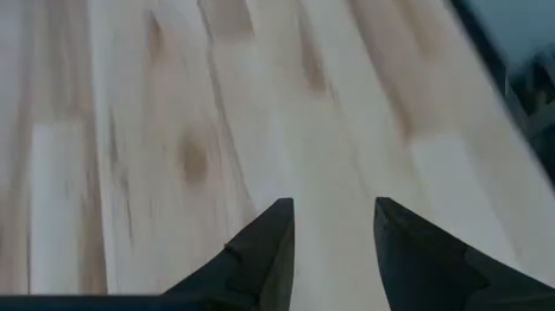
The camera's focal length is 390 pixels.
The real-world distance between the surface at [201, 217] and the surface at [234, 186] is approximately 1.2 in.
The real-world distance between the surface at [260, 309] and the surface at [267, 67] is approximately 10.4 in.
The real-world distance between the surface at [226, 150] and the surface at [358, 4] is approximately 7.0 in.
